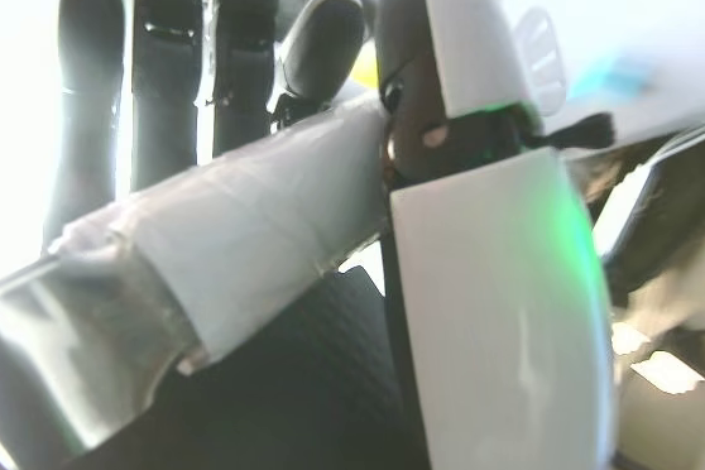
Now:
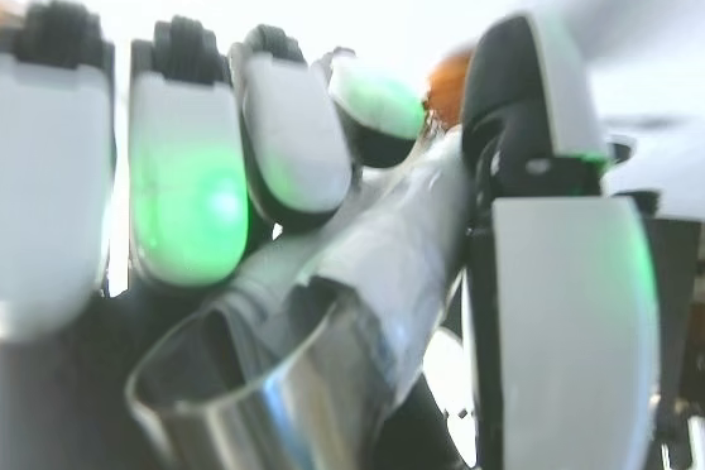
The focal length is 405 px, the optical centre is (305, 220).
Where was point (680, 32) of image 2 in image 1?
out of view
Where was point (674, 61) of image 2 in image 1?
out of view
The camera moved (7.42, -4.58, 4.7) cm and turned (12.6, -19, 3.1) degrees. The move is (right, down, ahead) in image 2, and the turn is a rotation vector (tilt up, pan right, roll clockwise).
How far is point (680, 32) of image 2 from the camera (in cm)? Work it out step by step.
Same point in image 1: out of view, so can't triangulate
Depth by eye ≈ 15.6 cm
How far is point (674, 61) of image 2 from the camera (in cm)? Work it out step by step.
Same point in image 1: out of view, so can't triangulate
Depth by eye ≈ 17.6 cm
